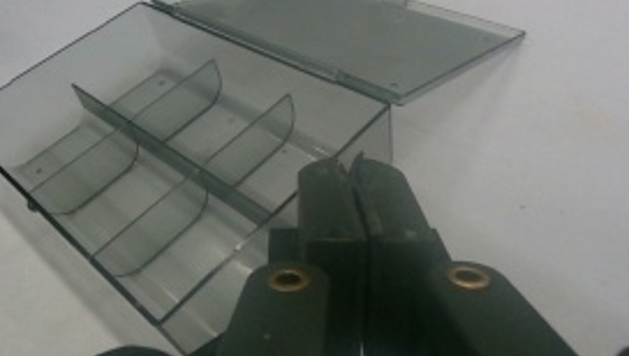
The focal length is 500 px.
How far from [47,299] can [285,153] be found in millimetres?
129

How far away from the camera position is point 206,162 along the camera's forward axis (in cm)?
24.6

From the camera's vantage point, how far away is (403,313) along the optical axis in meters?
0.081

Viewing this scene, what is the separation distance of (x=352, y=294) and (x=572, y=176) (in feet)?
0.580

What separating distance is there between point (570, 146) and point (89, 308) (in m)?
0.228

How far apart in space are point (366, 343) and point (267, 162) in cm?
17.6

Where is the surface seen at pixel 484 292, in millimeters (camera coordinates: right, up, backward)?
(24, -16, -70)

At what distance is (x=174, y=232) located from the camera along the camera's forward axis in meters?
0.232

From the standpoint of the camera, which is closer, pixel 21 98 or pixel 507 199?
pixel 507 199

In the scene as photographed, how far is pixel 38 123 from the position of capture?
0.281 metres

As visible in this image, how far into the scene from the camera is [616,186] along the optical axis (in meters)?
0.215

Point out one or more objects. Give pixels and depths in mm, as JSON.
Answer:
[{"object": "box", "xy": [156, 160], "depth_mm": 260}]

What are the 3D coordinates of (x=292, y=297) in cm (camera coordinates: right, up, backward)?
(-0.3, -1.7, -7.0)

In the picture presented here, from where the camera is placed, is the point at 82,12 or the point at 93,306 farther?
the point at 82,12

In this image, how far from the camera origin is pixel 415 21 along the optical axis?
0.320 m

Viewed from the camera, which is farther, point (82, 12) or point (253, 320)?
point (82, 12)

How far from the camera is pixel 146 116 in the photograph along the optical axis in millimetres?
276

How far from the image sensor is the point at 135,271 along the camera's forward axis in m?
0.220
